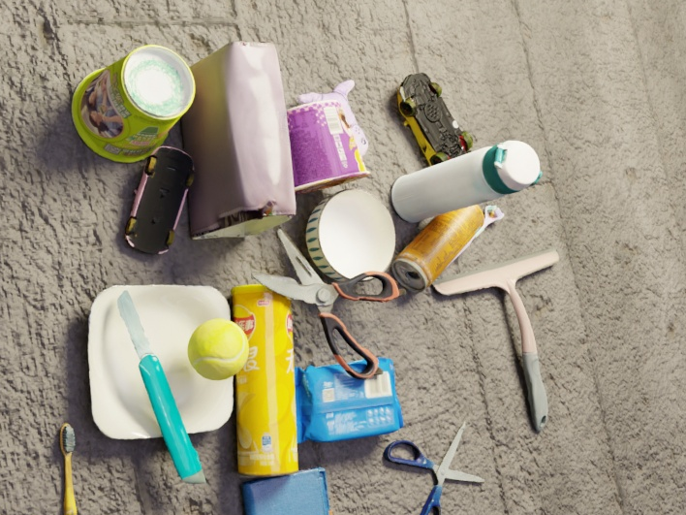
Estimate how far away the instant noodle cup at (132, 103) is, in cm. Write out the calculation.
Edge pixels: (87, 145), (178, 53)
Real size across the line of sight: about 14.0 cm
Size in the image = sqrt((178 - 87)^2 + (145 - 53)^2) = 129 px
Focal length: about 890 px
Depth = focal length * real size / size in the image = 890 * 14.0 / 129 = 96.6 cm
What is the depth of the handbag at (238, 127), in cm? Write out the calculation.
Edge pixels: (229, 42), (244, 237)
Real size across the line of sight: about 22.0 cm
Size in the image = sqrt((244 - 229)^2 + (237 - 42)^2) = 196 px
Depth = focal length * real size / size in the image = 890 * 22.0 / 196 = 99.9 cm
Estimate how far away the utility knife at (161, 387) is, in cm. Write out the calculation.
Edge pixels: (119, 295), (195, 483)
Real size across the line of sight: about 21.4 cm
Size in the image = sqrt((195 - 119)^2 + (483 - 295)^2) = 203 px
Depth = focal length * real size / size in the image = 890 * 21.4 / 203 = 93.8 cm
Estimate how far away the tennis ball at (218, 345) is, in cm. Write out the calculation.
Edge pixels: (218, 318), (218, 380)
Real size across the line of sight: about 6.7 cm
Size in the image = 380 - 318 = 62 px
Depth = focal length * real size / size in the image = 890 * 6.7 / 62 = 96.2 cm
